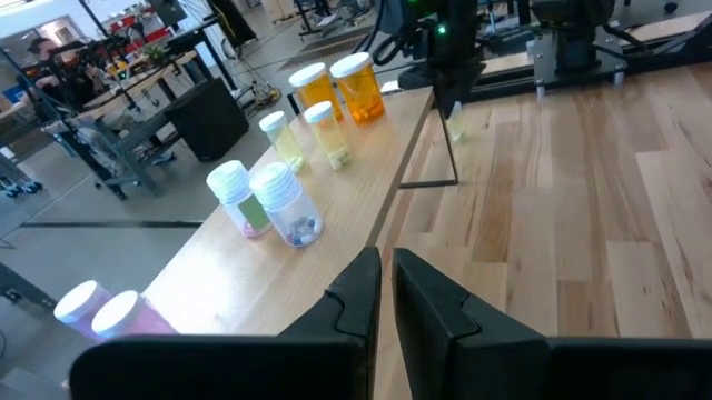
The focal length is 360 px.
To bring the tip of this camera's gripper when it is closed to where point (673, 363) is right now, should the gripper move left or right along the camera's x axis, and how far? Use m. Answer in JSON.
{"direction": "right", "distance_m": 0.021}

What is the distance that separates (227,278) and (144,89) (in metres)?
3.232

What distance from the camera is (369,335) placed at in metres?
0.060

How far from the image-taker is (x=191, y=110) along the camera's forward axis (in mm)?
2926

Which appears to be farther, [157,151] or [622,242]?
[157,151]

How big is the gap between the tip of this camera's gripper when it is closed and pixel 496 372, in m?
0.065

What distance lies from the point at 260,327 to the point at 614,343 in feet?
0.736

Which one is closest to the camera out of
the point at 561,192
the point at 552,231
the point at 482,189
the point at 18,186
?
the point at 552,231

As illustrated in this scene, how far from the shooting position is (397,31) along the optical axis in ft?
1.299

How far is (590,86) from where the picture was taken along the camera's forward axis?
1.825 feet

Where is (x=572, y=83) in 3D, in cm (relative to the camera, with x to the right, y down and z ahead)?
(33.6, -18.7, 56.1)

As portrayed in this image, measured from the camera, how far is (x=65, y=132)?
2.849 m

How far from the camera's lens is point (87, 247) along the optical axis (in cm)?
269.2

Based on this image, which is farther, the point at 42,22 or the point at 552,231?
the point at 42,22

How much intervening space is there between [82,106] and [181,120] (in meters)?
0.716

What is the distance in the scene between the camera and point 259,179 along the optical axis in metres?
0.257

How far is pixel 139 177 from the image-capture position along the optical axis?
2.901 m

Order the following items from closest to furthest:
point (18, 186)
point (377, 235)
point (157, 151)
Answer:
point (377, 235) → point (157, 151) → point (18, 186)

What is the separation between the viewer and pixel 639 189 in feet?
1.244

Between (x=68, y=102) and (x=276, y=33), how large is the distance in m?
3.410

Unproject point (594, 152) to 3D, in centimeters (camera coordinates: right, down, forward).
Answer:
(29.4, -6.2, 44.5)

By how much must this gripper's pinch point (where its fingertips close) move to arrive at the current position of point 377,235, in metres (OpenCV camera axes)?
(0.004, 0.005, 0.160)

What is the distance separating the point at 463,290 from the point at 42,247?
3.966 m

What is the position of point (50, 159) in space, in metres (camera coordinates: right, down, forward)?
(-3.684, -0.520, 4.266)

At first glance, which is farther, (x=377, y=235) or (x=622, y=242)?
(x=622, y=242)

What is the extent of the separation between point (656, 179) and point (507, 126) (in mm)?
217

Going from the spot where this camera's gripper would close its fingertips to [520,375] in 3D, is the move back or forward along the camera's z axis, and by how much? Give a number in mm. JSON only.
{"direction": "back", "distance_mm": 69}
